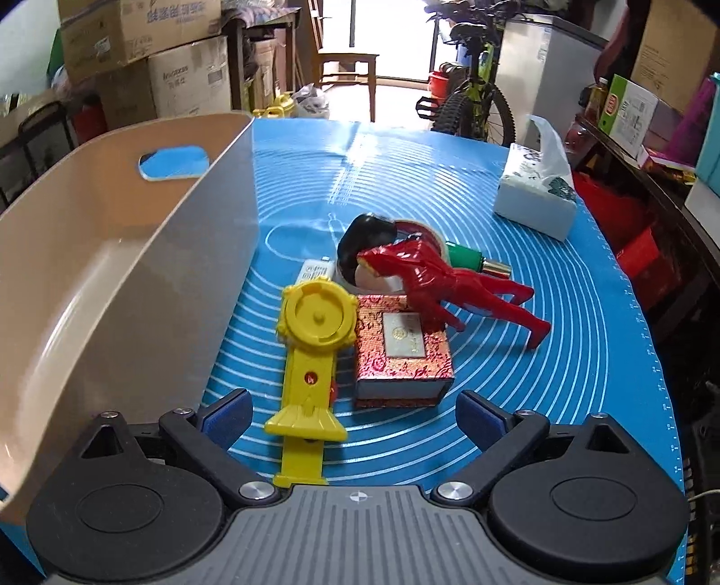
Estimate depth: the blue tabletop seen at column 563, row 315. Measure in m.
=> Measured from the camera, the blue tabletop seen at column 563, row 315 is 0.255 m away.
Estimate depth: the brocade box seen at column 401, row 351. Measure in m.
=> Measured from the camera, the brocade box seen at column 401, row 351 is 0.185 m away.
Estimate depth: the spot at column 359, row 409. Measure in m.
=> Measured from the camera, the spot at column 359, row 409 is 0.199 m away.
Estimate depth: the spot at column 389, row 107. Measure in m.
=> Measured from the camera, the spot at column 389, row 107 is 2.018 m away.
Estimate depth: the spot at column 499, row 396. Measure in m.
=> Measured from the camera, the spot at column 499, row 396 is 0.206 m away.
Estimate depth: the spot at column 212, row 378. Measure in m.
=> Measured from the camera, the spot at column 212, row 378 is 0.208 m away.
